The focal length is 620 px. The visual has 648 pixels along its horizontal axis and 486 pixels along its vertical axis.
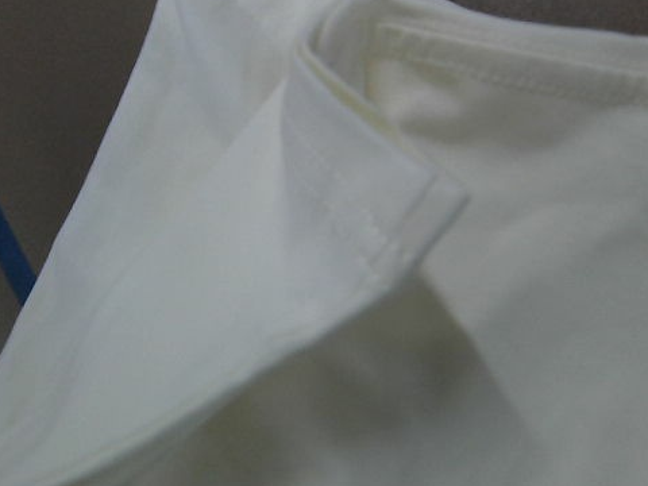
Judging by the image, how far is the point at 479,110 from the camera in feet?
0.540

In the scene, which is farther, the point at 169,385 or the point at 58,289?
the point at 58,289

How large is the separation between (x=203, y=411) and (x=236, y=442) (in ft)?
0.105

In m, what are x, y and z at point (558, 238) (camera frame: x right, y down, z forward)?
(0.057, -0.001, 0.153)

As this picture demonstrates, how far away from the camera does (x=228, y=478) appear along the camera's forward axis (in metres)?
0.167

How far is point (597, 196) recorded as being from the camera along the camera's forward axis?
0.154m

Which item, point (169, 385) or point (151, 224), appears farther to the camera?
point (151, 224)

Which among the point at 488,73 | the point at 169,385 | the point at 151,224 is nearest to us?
the point at 169,385

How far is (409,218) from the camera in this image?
11.8cm

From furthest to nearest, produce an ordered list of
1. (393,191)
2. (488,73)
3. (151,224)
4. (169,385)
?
(151,224), (488,73), (169,385), (393,191)

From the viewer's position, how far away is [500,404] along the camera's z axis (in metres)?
0.153

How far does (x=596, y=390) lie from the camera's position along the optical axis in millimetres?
150

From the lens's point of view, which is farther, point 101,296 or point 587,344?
point 101,296

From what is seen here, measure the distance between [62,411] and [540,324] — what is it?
0.405ft

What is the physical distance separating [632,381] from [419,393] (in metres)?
0.050

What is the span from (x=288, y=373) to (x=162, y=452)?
1.43 inches

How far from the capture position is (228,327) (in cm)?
14.3

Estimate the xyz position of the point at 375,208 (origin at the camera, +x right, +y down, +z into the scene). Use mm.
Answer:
(10, -7, 123)

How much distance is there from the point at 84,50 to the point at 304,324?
13.8 centimetres

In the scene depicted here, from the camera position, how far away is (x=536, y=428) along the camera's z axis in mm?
151

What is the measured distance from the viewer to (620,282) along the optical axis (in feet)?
0.495

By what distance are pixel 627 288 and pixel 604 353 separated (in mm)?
17

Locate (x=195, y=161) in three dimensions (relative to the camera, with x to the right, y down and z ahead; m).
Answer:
(-0.040, -0.025, 0.192)
